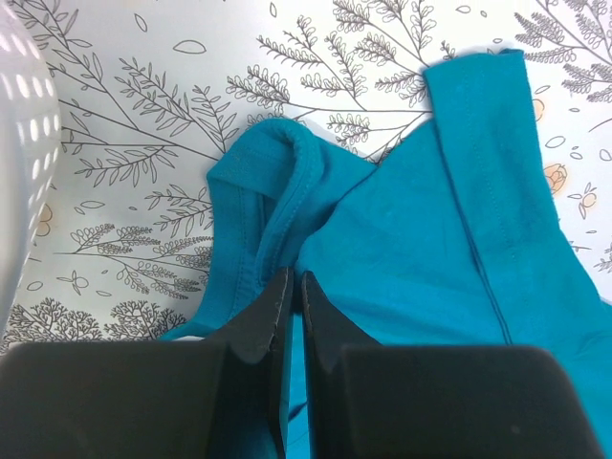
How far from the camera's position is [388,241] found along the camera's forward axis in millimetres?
177

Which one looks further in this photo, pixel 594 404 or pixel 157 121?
pixel 594 404

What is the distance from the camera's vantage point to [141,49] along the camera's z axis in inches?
5.37

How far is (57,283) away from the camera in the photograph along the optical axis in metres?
0.170

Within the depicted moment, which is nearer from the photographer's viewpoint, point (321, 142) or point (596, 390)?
point (321, 142)

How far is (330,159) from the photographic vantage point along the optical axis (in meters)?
0.159

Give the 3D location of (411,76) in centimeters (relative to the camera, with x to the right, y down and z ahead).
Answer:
(4.7, -6.5, 15.4)

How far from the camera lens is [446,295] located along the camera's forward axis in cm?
19.5

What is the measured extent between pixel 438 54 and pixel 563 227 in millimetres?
118

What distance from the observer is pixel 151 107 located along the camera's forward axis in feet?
0.476

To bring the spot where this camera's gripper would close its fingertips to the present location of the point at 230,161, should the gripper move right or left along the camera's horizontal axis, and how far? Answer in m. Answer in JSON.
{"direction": "left", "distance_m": 0.027}

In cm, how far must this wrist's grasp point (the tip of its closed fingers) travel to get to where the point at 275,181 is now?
4.2

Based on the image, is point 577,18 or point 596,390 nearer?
point 577,18

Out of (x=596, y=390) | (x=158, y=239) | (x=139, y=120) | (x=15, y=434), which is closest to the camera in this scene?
(x=15, y=434)

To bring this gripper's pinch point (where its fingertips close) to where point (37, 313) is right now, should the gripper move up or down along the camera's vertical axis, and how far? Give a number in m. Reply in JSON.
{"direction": "down", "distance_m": 0.020}

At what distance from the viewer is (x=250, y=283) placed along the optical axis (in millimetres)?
173

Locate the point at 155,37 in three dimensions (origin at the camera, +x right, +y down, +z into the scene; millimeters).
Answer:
(-52, -71, 136)

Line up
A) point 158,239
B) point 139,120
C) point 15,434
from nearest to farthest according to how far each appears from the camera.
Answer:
1. point 15,434
2. point 139,120
3. point 158,239

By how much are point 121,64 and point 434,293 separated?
174 millimetres

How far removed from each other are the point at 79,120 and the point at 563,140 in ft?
0.699

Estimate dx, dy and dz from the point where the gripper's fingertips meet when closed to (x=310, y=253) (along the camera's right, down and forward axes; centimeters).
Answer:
(0.7, -0.9, 2.0)

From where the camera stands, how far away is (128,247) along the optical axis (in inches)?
6.58

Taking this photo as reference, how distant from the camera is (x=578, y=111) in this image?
171 millimetres

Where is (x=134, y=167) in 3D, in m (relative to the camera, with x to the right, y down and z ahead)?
(-0.068, -0.027, 0.154)

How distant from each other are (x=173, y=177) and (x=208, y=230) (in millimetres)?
28

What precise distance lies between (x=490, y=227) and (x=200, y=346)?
0.597ft

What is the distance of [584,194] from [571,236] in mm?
24
